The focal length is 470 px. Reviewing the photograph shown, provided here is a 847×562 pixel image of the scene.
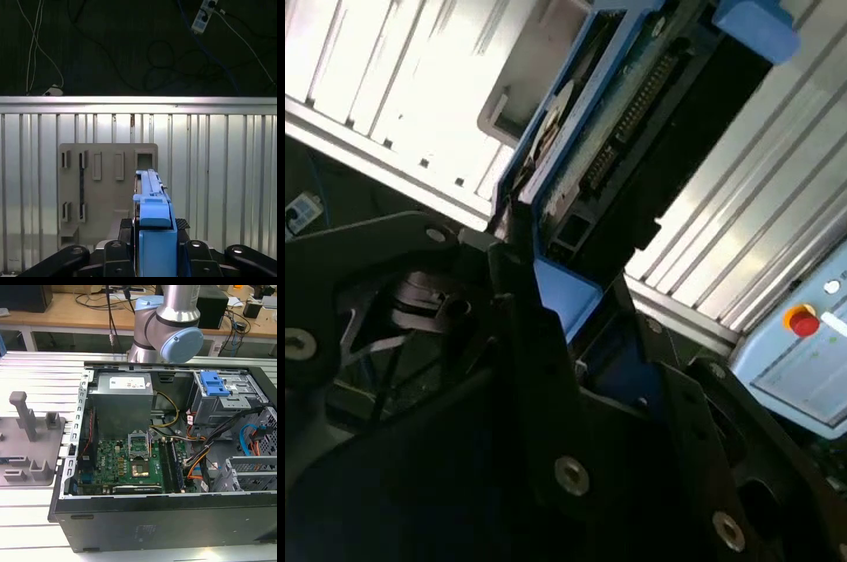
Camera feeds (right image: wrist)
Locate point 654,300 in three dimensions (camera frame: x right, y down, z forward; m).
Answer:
(0.106, 0.023, 0.574)

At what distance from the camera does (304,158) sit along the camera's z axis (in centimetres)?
121.6

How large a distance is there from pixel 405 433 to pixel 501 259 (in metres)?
0.05

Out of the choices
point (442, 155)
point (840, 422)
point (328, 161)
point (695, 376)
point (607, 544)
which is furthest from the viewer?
point (328, 161)

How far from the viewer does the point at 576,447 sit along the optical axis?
6.9 cm

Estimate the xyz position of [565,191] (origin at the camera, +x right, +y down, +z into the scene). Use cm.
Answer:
(0.0, -2.5, 12.9)

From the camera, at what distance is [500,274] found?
104mm

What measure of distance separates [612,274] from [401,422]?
0.07 meters

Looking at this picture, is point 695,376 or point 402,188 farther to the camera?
point 402,188

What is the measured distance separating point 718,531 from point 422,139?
45.3 centimetres

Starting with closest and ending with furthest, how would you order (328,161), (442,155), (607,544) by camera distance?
(607,544)
(442,155)
(328,161)

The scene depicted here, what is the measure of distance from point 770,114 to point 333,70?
16.64 inches

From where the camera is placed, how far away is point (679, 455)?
0.08 m

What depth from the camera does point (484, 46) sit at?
1.362ft

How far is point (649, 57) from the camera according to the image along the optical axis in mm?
113

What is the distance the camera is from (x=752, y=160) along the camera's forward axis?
0.50 m

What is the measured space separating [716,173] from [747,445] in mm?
438

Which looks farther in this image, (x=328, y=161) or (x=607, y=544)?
(x=328, y=161)

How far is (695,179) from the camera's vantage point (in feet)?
1.64

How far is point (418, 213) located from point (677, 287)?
0.49 meters

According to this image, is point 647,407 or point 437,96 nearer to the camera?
point 647,407

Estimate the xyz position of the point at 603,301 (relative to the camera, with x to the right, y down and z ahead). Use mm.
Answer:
(11, 6, 142)

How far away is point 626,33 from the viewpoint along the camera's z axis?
13.2 cm
